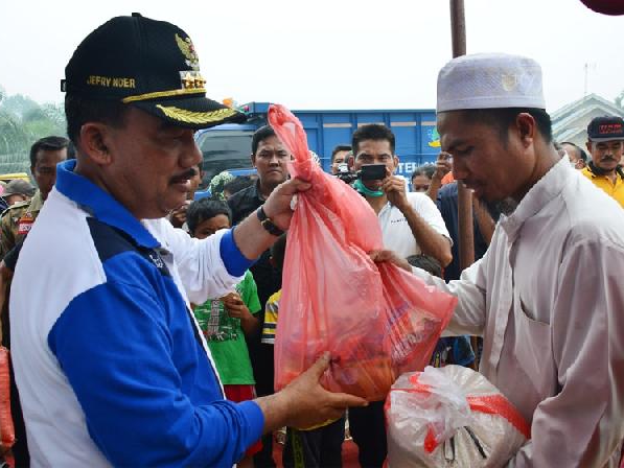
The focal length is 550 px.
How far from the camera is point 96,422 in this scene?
1119mm

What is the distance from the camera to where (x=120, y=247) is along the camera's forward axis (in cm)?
122

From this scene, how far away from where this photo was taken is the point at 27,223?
10.8ft

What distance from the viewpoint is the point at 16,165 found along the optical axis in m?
28.0

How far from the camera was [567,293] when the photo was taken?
144cm

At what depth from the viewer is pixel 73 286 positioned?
1.12 meters

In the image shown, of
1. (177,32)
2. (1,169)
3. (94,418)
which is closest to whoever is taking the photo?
(94,418)

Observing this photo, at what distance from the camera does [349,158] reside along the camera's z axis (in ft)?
18.5

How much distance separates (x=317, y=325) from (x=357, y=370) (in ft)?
0.60

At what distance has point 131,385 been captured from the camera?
1.08 metres

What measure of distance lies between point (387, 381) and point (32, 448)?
3.27 ft

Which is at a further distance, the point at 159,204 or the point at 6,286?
the point at 6,286

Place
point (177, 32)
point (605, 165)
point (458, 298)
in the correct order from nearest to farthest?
point (177, 32), point (458, 298), point (605, 165)

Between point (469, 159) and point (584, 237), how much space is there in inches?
16.8

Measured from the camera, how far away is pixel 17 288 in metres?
1.22

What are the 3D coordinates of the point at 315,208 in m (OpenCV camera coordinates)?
(0.01, -0.09, 1.85)

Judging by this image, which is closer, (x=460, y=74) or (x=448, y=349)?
(x=460, y=74)

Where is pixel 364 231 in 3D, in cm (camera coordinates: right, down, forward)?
(18, -1, 184)

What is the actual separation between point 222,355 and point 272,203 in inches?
53.7

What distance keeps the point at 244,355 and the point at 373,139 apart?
1.73m

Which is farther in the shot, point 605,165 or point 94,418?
point 605,165

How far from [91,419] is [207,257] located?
3.21ft

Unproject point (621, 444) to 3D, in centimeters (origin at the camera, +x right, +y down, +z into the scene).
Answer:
(91, 62, 162)
